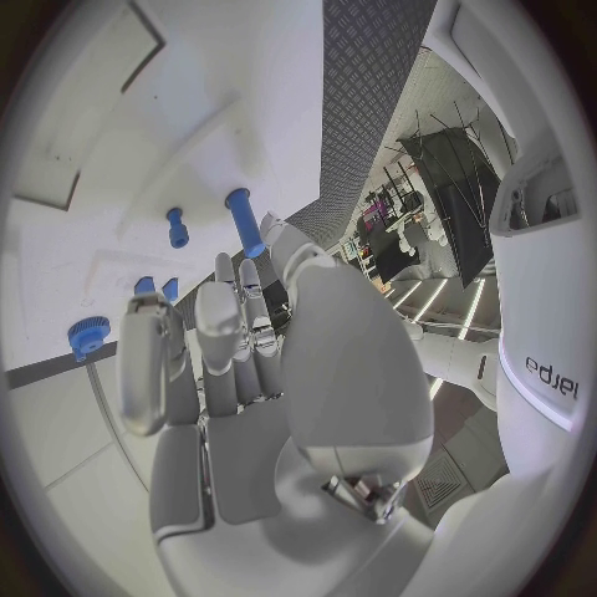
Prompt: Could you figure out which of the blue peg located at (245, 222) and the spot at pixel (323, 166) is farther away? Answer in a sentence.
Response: As for the blue peg located at (245, 222) and the spot at pixel (323, 166), the farther away is the spot at pixel (323, 166).

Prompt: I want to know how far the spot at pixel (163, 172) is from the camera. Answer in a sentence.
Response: The camera's distance to the spot at pixel (163, 172) comes out to 6.7 cm.

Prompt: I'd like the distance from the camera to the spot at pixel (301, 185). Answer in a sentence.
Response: The camera is separated from the spot at pixel (301, 185) by 17.2 cm.

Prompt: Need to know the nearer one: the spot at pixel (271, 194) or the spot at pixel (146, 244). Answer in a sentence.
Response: Comparing how far the spot at pixel (271, 194) and the spot at pixel (146, 244) are from the camera, the nearer is the spot at pixel (146, 244).

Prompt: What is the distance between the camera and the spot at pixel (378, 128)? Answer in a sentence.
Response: The image puts the spot at pixel (378, 128) at a depth of 13.1 cm.

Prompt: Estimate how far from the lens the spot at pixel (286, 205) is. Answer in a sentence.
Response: In camera coordinates, the spot at pixel (286, 205) has a depth of 19.3 cm.

